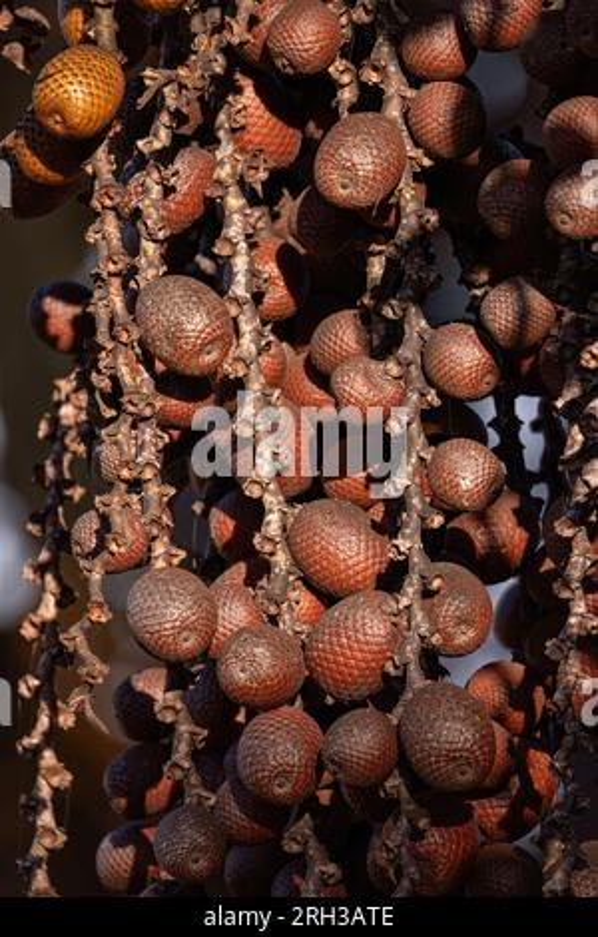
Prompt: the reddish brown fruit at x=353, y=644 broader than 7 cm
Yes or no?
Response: no

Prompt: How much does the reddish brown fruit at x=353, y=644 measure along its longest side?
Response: 5.0 cm

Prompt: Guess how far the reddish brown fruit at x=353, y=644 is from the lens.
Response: 106.1 cm

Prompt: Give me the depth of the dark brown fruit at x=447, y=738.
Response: 102.6 cm

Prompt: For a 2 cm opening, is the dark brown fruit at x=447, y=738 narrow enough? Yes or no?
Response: no

